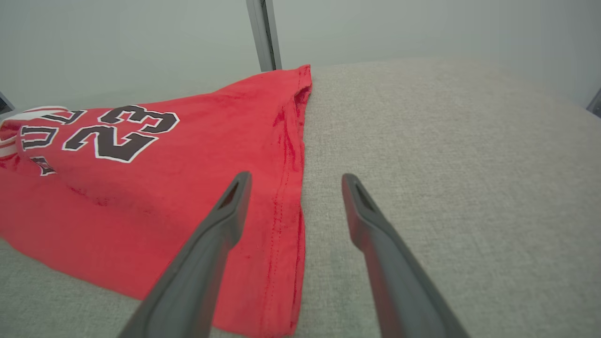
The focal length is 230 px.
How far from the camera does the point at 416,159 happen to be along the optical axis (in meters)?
0.19

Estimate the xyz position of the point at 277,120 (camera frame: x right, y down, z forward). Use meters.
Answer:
(-0.022, -0.047, 0.233)

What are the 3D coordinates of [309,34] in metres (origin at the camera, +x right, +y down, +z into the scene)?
(0.029, -0.350, 0.603)

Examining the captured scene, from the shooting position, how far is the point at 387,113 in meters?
0.24

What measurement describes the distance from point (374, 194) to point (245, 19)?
0.61m

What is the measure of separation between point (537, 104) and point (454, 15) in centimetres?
45.2

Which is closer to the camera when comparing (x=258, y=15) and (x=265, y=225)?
(x=265, y=225)

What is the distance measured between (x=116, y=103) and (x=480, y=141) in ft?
1.53

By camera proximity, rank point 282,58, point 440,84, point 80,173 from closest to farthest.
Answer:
1. point 80,173
2. point 440,84
3. point 282,58

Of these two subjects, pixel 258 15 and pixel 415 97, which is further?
pixel 258 15

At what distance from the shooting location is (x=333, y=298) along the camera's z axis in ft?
0.41

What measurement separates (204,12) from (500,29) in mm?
757

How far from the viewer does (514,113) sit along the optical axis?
22.6cm

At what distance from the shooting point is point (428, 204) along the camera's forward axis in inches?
6.22

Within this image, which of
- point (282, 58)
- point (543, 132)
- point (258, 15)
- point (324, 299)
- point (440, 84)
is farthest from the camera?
point (282, 58)

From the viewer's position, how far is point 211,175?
186 mm

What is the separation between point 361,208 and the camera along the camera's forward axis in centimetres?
8.4

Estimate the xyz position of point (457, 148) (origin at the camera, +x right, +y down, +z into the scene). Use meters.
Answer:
(0.137, -0.015, 0.194)

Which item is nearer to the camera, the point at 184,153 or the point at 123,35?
the point at 184,153

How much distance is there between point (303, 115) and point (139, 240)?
17.5 cm

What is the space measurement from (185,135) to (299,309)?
18.6 cm

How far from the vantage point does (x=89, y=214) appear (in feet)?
0.57

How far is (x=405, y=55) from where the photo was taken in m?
0.62
